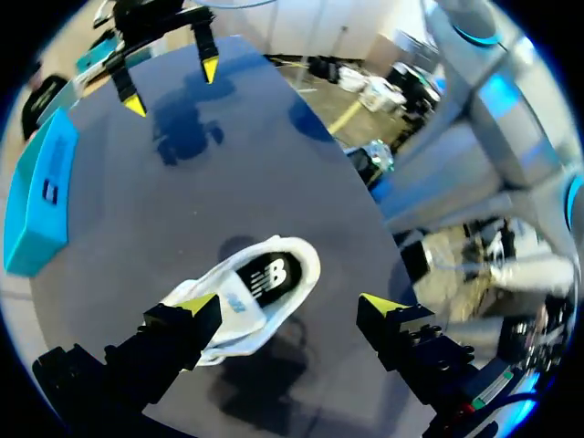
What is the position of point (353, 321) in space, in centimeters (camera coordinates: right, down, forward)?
(10.7, 16.6, 28.6)

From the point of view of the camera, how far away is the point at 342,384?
24.8cm

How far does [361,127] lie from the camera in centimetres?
154.3

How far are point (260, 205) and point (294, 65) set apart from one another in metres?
2.23

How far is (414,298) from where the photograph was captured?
32.1cm

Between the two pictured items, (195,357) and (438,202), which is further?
(438,202)

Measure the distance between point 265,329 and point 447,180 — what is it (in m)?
0.56

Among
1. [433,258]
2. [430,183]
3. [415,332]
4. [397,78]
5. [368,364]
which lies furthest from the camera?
[397,78]

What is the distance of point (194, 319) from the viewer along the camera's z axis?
6.9cm

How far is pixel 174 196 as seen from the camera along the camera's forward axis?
0.28m

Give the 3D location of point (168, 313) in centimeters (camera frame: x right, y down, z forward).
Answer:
(-5.2, 3.9, 6.4)

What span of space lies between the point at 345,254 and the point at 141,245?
34.5 centimetres

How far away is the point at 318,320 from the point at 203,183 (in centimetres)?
29.3

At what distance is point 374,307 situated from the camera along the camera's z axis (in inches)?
3.22

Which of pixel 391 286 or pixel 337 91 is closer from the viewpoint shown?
pixel 391 286

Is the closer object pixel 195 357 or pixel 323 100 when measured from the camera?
pixel 195 357

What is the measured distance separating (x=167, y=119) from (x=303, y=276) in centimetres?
42.4

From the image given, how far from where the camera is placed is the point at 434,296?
1208mm

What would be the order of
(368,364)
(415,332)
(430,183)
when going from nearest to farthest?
(415,332), (368,364), (430,183)

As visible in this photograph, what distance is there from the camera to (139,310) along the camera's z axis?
21.7 cm

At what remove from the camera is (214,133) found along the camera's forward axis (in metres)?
0.33

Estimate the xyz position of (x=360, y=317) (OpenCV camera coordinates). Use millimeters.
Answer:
(40, 53, 95)

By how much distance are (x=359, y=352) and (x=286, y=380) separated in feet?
0.45
